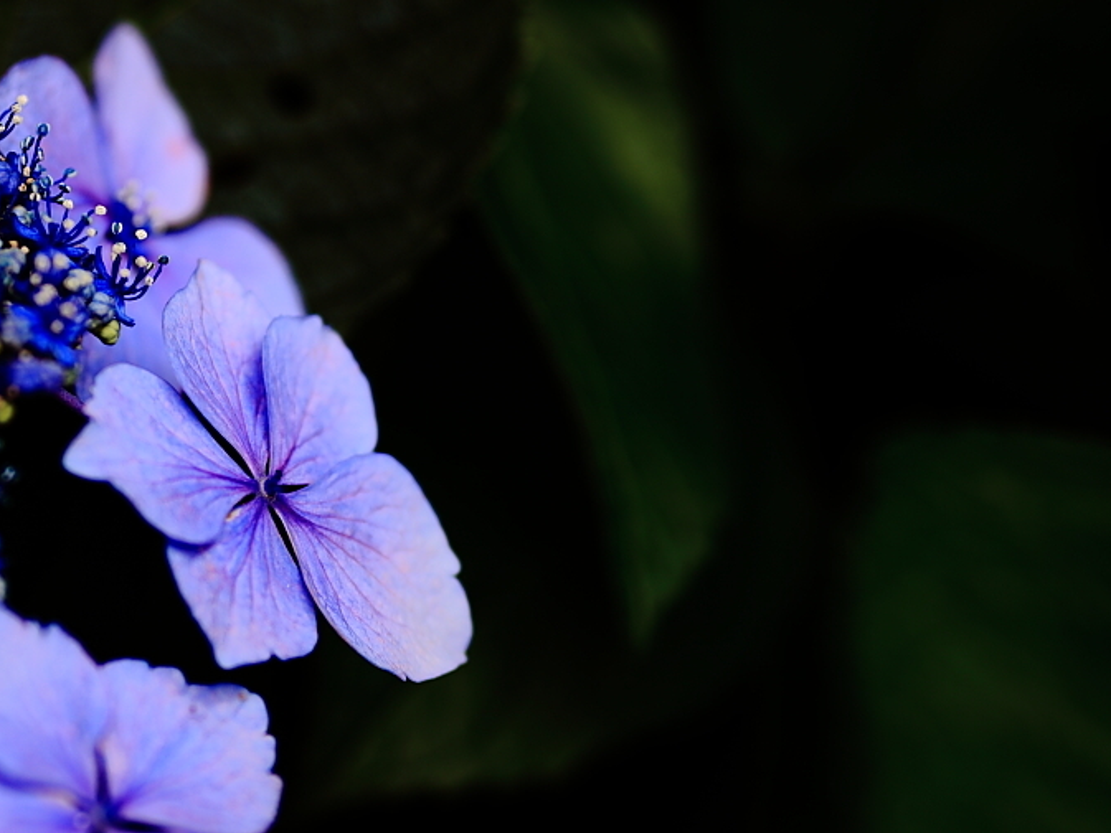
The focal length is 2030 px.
The image puts the pink-tinged petal at column 380, row 566 at a depth of 0.150 metres.
From where the picture was taken, the purple four-petaled floret at column 274, row 489 is about 0.151 metres away.
In the real world, the longest dimension of the purple four-petaled floret at column 274, row 489 is about 0.034 metres.
